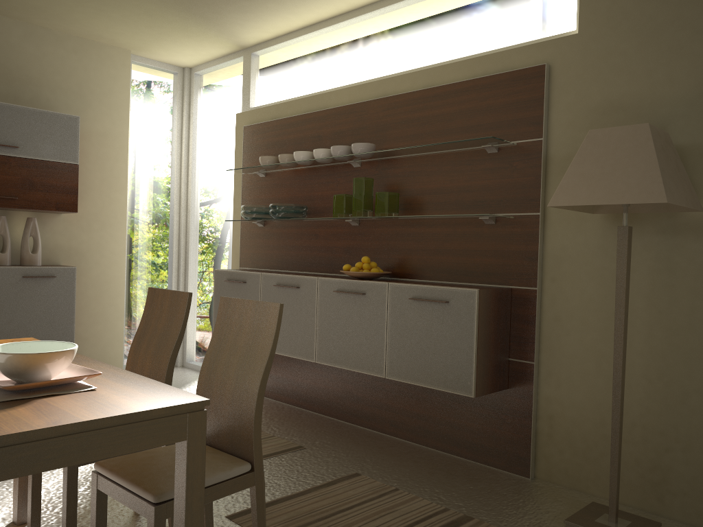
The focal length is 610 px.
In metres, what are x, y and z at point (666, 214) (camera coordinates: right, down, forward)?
(1.49, -0.23, 2.88)

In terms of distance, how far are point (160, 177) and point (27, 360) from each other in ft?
14.9

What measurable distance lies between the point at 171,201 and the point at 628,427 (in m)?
4.62

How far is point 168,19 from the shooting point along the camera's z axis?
4.80 meters

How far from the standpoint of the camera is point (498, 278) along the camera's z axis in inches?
136

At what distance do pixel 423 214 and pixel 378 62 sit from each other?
1.26m

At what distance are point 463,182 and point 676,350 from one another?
146 centimetres

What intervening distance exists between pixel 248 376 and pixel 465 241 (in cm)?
188

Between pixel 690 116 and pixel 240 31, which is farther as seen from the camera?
pixel 240 31

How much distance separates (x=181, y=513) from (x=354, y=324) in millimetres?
2208

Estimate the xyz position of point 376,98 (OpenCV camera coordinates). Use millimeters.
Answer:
(170, -1121, 4132)

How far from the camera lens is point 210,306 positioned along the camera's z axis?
229 inches

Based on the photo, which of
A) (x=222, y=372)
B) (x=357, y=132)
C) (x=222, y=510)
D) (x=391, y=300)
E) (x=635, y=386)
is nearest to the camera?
(x=222, y=372)

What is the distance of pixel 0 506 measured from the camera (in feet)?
9.09

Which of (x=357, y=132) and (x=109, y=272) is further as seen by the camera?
(x=109, y=272)

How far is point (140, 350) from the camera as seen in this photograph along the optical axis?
105 inches

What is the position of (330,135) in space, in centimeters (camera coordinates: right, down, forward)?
(-15, -94, 445)

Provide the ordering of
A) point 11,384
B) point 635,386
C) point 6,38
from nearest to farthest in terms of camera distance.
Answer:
point 11,384 < point 635,386 < point 6,38

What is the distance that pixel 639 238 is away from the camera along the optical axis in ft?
9.74

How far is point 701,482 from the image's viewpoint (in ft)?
9.09

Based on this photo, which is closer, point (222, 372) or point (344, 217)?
point (222, 372)

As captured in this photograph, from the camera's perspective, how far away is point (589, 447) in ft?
10.3

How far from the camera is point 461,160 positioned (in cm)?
365
